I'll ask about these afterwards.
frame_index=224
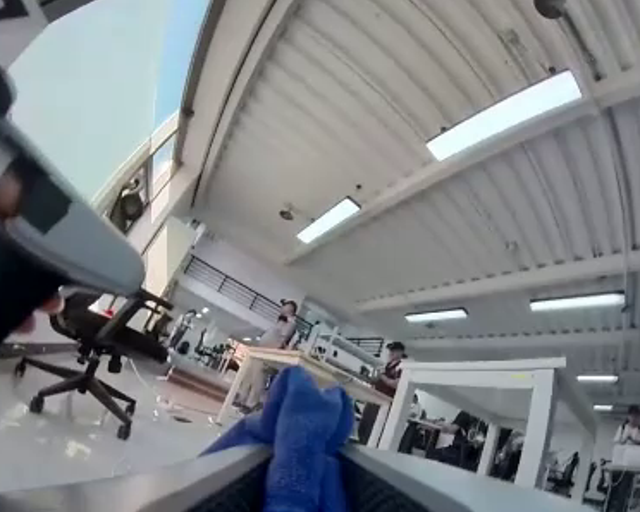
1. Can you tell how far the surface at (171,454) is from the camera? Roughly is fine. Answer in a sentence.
The depth is 83 cm.
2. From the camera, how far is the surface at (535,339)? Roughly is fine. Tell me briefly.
Somewhere near 362 cm.
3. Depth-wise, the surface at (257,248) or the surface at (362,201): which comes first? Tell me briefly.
The surface at (362,201), I think.
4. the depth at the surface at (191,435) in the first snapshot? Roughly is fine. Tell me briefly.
Roughly 121 cm.
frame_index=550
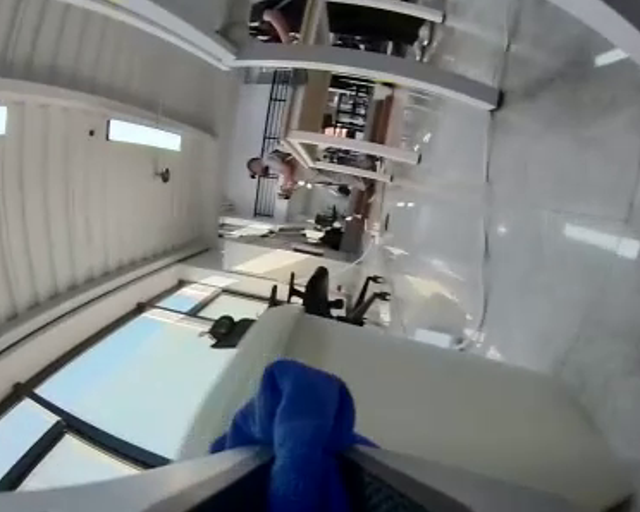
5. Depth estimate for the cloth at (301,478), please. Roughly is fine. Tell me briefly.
Close to 6 cm.
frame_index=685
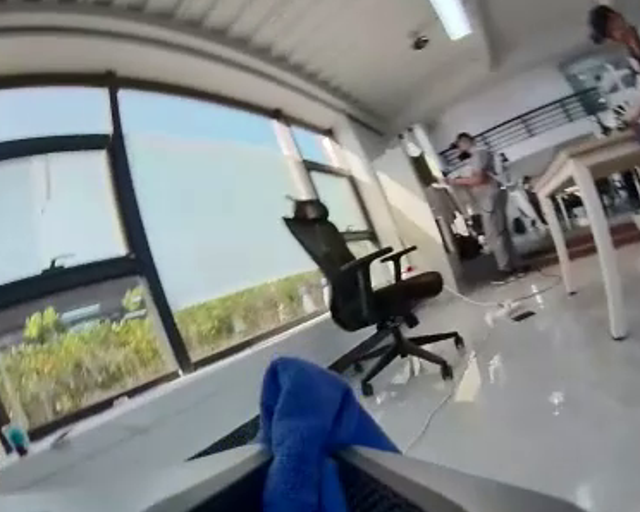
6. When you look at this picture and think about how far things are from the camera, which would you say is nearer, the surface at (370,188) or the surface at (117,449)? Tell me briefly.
Should be the surface at (117,449).
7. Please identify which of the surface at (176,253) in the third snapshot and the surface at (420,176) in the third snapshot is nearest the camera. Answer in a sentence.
I'd say the surface at (176,253) in the third snapshot.
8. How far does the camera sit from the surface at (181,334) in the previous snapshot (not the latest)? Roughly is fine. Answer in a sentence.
It's about 244 cm away.
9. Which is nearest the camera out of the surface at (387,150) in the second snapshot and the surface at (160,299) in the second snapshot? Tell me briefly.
the surface at (387,150) in the second snapshot
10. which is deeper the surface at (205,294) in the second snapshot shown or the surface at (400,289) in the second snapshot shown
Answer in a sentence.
The surface at (205,294) in the second snapshot shown is the farther one.
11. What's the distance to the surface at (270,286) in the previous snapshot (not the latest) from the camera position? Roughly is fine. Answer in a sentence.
It's roughly 339 cm from the lens.
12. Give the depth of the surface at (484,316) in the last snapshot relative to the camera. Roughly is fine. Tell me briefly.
Around 164 cm.
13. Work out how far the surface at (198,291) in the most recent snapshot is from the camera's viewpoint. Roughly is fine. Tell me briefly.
143 cm or so.
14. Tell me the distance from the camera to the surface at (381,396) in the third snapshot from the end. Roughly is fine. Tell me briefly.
Close to 171 cm.
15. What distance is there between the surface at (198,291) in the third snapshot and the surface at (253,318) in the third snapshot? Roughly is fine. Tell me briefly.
Looks like 40 cm.
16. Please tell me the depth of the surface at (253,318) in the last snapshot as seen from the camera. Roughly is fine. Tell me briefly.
Somewhere near 162 cm.
